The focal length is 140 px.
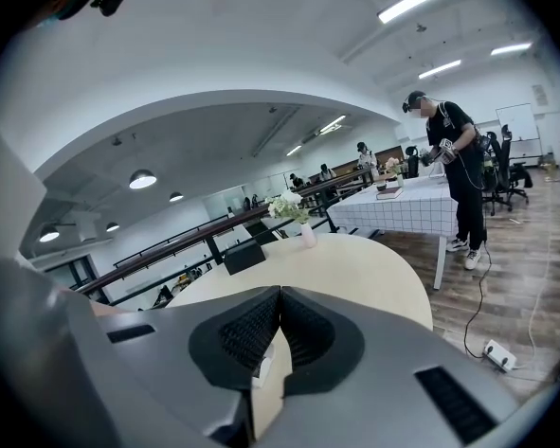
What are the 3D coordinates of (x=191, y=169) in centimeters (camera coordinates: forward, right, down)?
(473.7, -334.1, -205.2)

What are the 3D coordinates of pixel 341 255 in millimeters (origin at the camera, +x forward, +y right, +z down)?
(541, 246, 127)

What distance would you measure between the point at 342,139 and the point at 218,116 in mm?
4312

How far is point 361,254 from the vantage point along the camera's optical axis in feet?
1.616

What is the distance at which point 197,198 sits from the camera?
5.020m

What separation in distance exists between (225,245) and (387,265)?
5934 millimetres

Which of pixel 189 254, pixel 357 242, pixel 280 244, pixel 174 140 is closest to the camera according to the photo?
pixel 357 242

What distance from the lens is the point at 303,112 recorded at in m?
3.611

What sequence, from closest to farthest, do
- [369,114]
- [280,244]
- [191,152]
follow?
[280,244]
[369,114]
[191,152]

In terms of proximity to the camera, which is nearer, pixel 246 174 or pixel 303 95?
pixel 303 95

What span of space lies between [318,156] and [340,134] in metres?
1.245

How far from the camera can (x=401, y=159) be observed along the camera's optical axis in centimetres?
364.5

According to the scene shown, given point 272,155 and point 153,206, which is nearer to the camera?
point 153,206

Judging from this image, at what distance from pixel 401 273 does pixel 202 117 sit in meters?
4.064

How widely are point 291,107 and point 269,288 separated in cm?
469.4

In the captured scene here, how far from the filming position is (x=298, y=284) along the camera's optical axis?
0.472 m

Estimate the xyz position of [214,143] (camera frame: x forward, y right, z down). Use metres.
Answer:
(3.966, -2.092, -2.542)

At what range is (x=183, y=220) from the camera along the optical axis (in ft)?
15.840

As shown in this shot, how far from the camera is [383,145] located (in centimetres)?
381.9

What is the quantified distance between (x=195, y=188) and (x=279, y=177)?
336.5cm

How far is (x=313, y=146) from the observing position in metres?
5.405

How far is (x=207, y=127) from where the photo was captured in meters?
3.046
